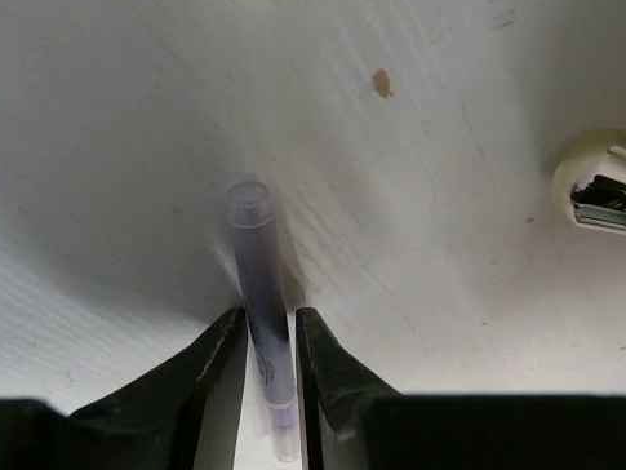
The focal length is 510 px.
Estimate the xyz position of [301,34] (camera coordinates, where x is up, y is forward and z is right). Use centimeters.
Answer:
(3.9, 10.0, -0.2)

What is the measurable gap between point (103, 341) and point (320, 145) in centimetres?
8.1

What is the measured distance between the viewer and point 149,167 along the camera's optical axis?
0.109 m

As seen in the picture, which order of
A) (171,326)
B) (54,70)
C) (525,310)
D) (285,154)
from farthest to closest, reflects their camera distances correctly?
(525,310), (171,326), (285,154), (54,70)

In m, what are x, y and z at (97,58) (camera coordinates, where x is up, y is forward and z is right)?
(0.032, 0.093, -0.040)

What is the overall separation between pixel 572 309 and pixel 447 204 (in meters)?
0.086

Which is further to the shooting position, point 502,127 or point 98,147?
point 502,127

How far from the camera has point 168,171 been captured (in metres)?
0.111

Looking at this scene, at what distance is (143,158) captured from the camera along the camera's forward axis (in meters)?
0.107

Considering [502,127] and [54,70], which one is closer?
[54,70]

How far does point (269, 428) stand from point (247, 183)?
0.110 m

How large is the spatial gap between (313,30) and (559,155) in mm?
79

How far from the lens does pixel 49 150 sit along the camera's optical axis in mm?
101

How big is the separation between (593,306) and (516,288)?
43 mm

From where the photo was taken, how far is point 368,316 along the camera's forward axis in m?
0.161

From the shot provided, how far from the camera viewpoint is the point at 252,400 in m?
0.174

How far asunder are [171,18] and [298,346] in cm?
6.8

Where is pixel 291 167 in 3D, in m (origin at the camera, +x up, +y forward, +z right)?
(0.016, 0.119, -0.005)

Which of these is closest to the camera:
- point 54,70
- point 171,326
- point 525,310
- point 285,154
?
point 54,70

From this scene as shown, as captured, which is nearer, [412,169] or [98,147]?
[98,147]

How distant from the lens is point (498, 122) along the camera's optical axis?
0.127 meters

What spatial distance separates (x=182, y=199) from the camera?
0.116 m

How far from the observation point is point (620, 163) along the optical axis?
0.419 feet
